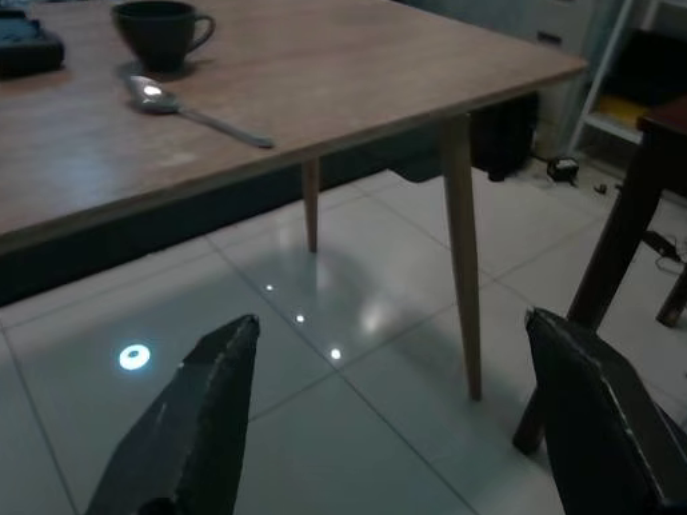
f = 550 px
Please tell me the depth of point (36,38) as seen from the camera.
~24.3 inches
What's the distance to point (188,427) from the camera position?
~3.0 inches
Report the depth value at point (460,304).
~37.8 inches
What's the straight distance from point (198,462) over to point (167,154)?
~17.2 inches
